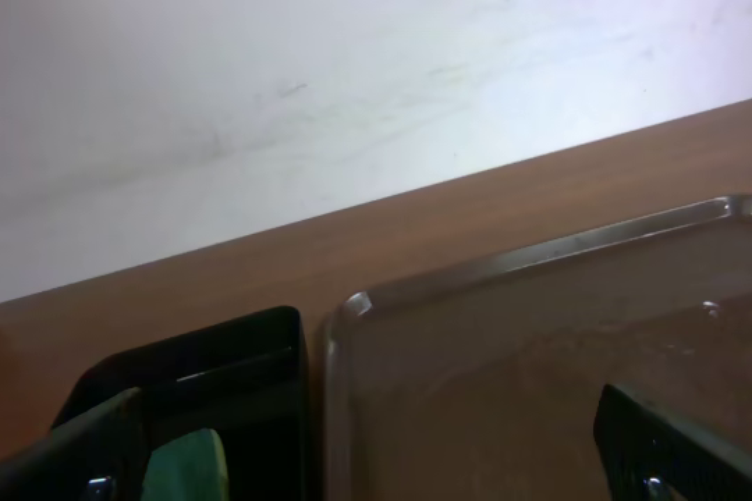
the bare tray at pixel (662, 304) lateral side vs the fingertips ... Right.
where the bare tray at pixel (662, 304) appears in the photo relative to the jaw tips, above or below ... Above.
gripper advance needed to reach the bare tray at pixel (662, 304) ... 21.0 centimeters.
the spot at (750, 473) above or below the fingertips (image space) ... Below.
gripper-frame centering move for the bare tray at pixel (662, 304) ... Right: 21.1 centimeters, down: 10.9 centimeters.
